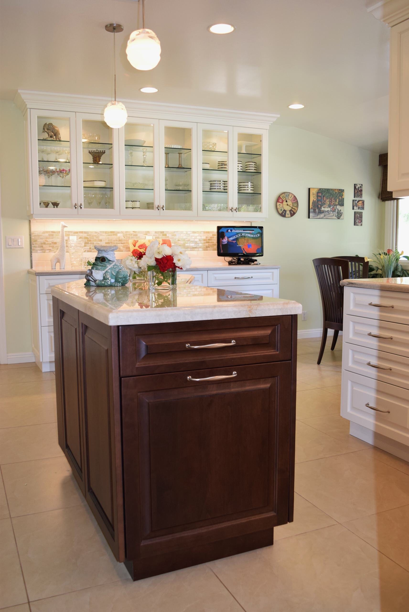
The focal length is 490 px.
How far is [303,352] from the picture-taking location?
5207 mm

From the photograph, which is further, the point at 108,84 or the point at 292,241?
the point at 292,241

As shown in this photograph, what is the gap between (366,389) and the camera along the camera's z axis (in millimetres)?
2793

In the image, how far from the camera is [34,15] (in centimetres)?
294

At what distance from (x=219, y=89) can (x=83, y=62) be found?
1.23 metres

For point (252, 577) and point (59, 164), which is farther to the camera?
point (59, 164)

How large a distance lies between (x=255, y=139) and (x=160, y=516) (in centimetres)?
452

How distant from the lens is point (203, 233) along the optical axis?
5.50 meters

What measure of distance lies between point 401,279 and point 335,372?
1.67 m

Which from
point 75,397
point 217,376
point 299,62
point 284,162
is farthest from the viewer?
point 284,162

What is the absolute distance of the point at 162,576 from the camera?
1.68 metres

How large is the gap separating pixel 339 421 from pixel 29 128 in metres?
3.60

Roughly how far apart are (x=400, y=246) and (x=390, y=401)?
13.3ft

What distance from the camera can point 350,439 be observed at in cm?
292

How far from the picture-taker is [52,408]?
11.4 ft

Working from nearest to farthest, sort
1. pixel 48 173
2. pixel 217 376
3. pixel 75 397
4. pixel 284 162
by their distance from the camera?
pixel 217 376 → pixel 75 397 → pixel 48 173 → pixel 284 162

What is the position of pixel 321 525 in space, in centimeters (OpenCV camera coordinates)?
(47, 89, 200)

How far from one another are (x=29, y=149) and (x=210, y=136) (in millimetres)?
1798

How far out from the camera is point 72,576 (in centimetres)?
169

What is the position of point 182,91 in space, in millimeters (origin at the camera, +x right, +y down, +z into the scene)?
(-192, -1903, 4391)

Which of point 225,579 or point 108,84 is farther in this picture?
point 108,84

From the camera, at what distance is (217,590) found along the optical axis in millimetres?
1603

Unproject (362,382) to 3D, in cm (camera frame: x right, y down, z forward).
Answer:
(90, 43, 282)
